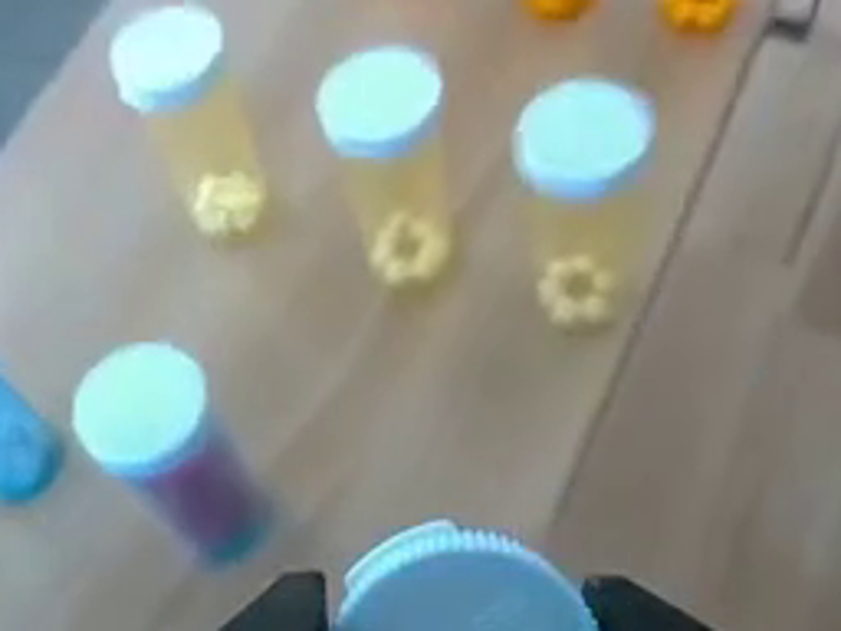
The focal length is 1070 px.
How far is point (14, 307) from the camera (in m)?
0.290
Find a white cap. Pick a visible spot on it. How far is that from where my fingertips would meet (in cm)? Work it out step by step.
Where the fingertips would meet: pixel (473, 629), depth: about 11.0 cm
White cap: pixel (379, 93), depth: about 22.6 cm
Ahead = object depth - fingertip depth = 22.6 - 11.0 = 11.6 cm
Right of the fingertips: about -0.9 cm
Down from the fingertips: about -9.3 cm
Straight-line distance = sqrt(ahead^2 + right^2 + down^2) = sqrt(11.6^2 + (-0.9)^2 + (-9.3)^2) = 14.9 cm
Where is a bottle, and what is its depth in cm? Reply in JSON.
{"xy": [175, 83], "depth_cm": 23.7}
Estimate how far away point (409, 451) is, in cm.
25.5
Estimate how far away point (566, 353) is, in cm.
26.1
